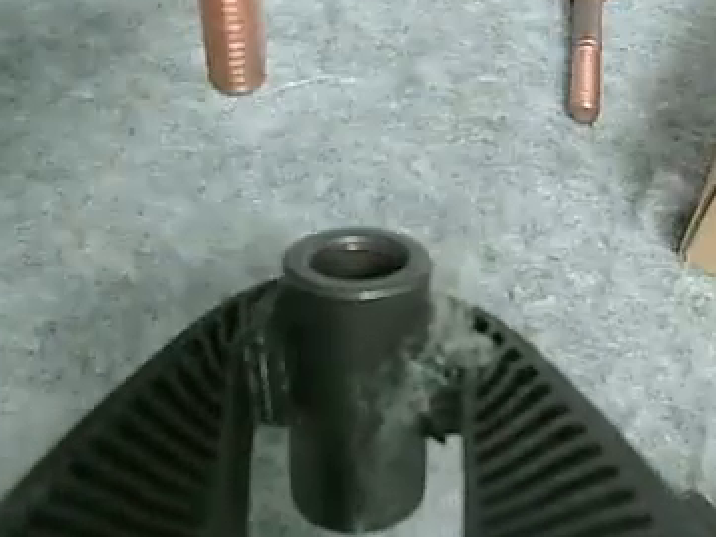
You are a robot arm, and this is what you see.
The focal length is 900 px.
Prompt: Set the gripper width for the dark matte cylindrical metal sleeve: how wide is it in millimeters? Just the number.
Response: 16

Prompt: Okay, and how long is the dark matte cylindrical metal sleeve in millimeters? Just the number.
Response: 37

Prompt: How far is the dark matte cylindrical metal sleeve from me, looking through this camera in millimeters? Just the number.
Response: 104

